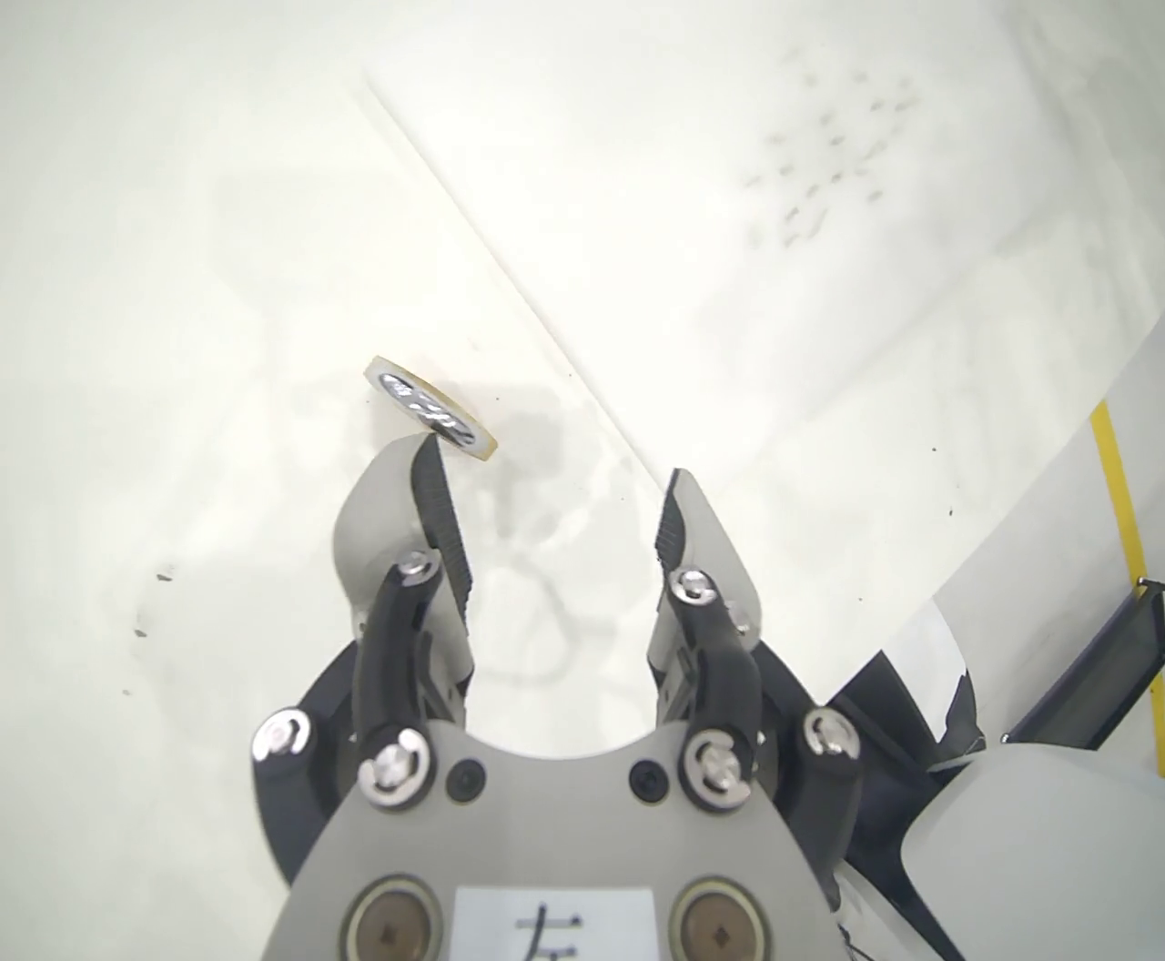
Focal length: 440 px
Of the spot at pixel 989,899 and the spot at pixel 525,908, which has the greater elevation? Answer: the spot at pixel 525,908
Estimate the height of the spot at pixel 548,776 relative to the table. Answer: 0.121m
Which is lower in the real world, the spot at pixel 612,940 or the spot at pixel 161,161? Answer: the spot at pixel 161,161
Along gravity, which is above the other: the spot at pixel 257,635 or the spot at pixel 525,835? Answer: the spot at pixel 525,835
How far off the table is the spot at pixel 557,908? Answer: 0.135m
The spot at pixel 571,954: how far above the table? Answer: 0.139m
